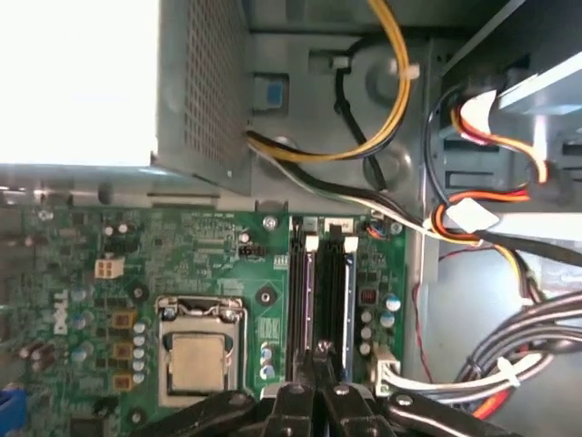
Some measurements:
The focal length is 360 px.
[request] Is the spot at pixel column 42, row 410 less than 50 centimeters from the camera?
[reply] Yes
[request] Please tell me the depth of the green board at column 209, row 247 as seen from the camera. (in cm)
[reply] 21.2 centimeters
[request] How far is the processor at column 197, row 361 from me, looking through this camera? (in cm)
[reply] 20.8 centimeters
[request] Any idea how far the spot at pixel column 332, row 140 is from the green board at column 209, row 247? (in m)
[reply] 0.098 meters
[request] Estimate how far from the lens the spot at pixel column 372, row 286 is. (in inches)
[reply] 8.2 inches
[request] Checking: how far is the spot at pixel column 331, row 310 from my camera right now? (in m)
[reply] 0.202 meters
